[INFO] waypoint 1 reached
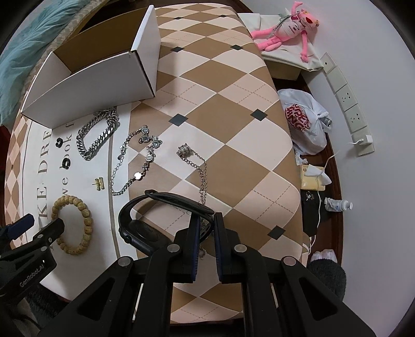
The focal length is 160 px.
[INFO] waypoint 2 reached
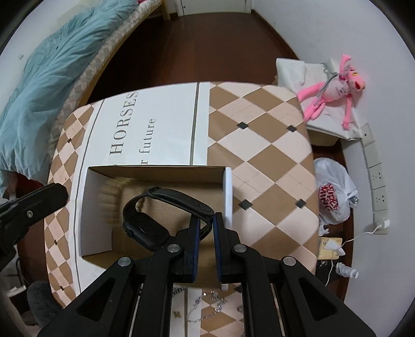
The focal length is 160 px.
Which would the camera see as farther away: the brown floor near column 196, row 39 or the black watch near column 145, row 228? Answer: Between the brown floor near column 196, row 39 and the black watch near column 145, row 228, the more distant from the lens is the brown floor.
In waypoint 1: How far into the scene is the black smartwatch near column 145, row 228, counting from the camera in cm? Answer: The depth of the black smartwatch near column 145, row 228 is 12.5cm.
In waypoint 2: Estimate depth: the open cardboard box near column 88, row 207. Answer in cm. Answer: The range from the camera to the open cardboard box near column 88, row 207 is 15.4cm.
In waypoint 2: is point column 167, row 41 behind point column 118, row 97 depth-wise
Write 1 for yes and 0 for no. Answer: 1
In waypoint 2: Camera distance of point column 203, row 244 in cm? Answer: Looking through the camera, point column 203, row 244 is about 19.0cm away.
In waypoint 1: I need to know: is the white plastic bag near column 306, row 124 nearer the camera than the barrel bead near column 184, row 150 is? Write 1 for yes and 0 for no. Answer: 0
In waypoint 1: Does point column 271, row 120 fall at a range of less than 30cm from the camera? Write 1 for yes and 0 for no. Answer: 1
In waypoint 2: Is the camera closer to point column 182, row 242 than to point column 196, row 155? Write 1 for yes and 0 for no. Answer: 1
